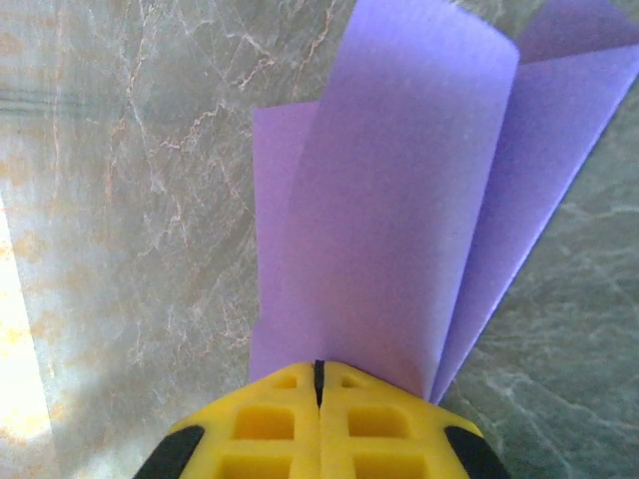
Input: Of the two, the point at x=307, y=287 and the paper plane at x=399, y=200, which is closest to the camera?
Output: The paper plane at x=399, y=200.
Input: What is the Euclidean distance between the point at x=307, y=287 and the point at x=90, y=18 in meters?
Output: 0.182 meters.
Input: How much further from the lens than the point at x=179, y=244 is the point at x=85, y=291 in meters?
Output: 0.131 meters.
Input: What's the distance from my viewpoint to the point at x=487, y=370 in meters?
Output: 0.066 meters.
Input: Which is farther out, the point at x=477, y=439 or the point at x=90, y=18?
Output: The point at x=90, y=18.
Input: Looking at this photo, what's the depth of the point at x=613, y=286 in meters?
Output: 0.051 meters.
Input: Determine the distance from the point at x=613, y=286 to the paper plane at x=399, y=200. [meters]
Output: 0.033 meters.
